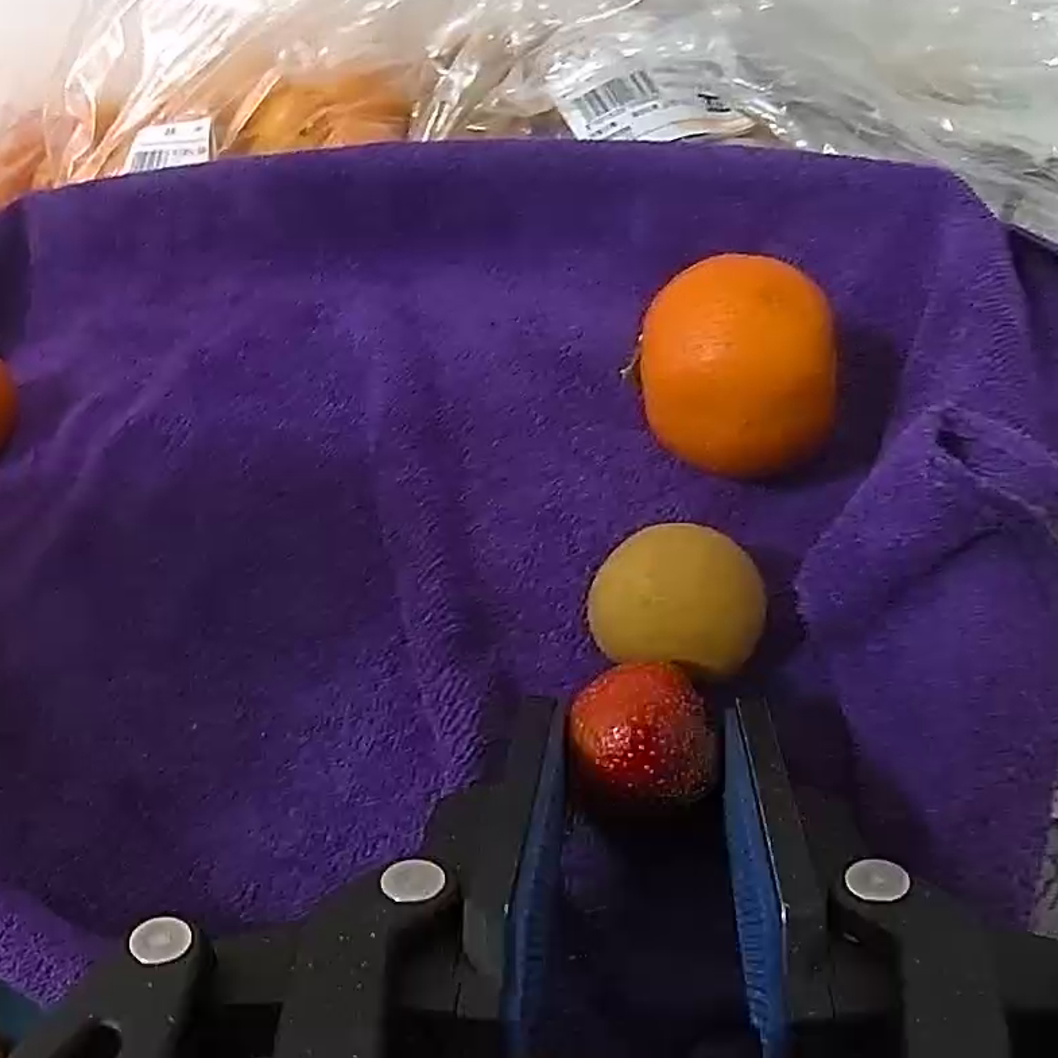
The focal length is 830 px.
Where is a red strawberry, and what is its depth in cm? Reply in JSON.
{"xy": [639, 735], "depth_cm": 10.7}
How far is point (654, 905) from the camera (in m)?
0.11
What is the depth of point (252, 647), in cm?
14.7
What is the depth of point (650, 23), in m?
0.21
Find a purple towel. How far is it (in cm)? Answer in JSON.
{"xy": [317, 479], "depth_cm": 17.2}
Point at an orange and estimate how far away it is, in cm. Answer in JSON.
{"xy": [736, 351], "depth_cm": 13.9}
